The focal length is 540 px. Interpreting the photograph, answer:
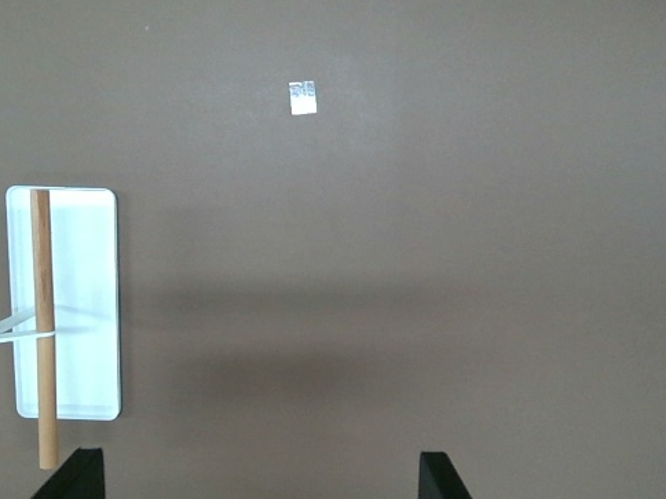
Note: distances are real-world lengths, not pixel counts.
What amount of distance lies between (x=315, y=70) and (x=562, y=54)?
23.7 centimetres

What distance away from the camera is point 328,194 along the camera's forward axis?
1.731 ft

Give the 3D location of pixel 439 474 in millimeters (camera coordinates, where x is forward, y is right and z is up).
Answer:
(134, 27, -57)

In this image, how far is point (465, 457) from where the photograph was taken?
575 mm

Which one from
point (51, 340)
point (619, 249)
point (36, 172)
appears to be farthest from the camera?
point (619, 249)

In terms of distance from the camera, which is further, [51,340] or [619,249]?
[619,249]

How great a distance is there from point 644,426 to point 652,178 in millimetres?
264

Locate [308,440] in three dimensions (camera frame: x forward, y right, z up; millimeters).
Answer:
(560, -26, -203)

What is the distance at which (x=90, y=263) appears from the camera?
51.7cm

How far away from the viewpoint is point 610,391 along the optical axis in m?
0.58

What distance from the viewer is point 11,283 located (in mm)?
513

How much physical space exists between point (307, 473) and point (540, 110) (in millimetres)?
440

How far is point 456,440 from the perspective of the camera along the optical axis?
1.875 ft

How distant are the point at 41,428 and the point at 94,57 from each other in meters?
0.34

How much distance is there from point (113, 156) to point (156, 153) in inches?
1.65

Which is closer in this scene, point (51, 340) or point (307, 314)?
point (51, 340)

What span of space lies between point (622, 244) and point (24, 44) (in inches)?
24.36

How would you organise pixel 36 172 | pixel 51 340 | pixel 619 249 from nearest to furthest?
pixel 51 340
pixel 36 172
pixel 619 249

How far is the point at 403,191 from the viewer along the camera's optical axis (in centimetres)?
53.3

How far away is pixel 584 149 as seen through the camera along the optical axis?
0.54 metres

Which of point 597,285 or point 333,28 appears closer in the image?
point 333,28

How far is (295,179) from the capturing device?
0.52 m

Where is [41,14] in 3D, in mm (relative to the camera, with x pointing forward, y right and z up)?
(485, -274, 222)
